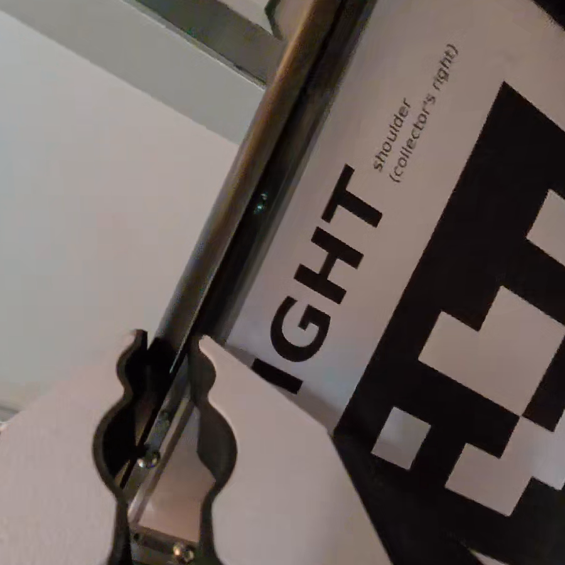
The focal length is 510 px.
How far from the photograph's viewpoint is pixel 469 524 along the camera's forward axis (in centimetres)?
18.7

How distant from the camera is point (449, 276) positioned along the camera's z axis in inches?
7.26

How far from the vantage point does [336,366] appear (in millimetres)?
163

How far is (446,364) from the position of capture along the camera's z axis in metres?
0.185

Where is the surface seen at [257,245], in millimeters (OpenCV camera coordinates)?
(-9, -8, 145)

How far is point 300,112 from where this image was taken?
148mm

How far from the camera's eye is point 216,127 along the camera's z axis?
88.99 inches

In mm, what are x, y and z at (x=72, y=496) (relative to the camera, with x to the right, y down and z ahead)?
(-34, 34, 71)

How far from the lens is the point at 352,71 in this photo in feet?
0.538

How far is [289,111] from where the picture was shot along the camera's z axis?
0.476ft

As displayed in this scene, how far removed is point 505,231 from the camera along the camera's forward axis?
195mm
